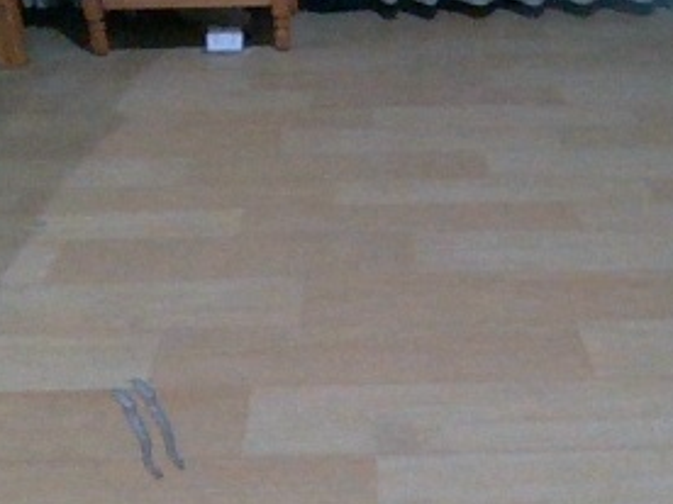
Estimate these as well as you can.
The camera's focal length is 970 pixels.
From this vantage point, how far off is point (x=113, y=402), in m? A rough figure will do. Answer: Roughly 1.05 m
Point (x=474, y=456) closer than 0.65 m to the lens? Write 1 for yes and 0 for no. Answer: 0
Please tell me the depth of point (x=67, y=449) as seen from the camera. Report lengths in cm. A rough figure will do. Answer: Roughly 97 cm
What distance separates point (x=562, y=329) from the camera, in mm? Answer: Roughly 1174 mm
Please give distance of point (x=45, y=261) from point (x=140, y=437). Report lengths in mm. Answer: Roughly 473 mm
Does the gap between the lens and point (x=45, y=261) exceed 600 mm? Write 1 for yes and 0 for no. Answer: 1
